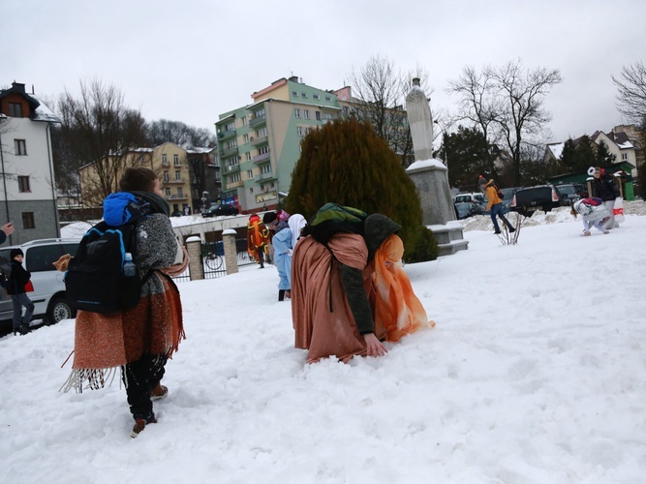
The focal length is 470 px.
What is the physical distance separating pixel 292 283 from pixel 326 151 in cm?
291

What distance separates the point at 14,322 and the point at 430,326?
762 centimetres

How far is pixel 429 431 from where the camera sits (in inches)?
100

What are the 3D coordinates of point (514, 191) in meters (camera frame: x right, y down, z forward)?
(11.94, -3.17, 29.13)

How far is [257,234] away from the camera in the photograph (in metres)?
17.6

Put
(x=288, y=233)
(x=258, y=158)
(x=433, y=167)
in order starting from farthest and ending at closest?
(x=258, y=158), (x=433, y=167), (x=288, y=233)

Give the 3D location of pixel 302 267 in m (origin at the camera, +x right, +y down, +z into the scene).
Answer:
(-0.18, 0.23, 4.23)

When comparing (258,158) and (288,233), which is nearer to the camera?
(288,233)

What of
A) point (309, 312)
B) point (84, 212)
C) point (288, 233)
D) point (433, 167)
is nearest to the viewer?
point (309, 312)

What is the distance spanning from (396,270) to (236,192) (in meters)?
65.1

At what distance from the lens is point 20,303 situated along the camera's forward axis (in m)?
8.40

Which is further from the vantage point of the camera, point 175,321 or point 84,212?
point 84,212

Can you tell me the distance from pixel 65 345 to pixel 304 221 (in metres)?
3.93

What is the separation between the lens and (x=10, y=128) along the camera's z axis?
29440mm

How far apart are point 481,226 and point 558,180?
118 ft

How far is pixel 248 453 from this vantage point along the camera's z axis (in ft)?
8.61

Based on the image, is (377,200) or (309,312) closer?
(309,312)

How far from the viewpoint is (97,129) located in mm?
28558

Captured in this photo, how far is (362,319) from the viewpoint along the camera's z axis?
3800 millimetres

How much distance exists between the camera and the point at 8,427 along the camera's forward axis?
3.54m

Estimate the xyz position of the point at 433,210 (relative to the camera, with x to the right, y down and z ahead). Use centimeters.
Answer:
(259, -74, 1098)

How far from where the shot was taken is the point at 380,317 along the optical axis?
424 cm

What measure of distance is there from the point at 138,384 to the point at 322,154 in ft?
14.2
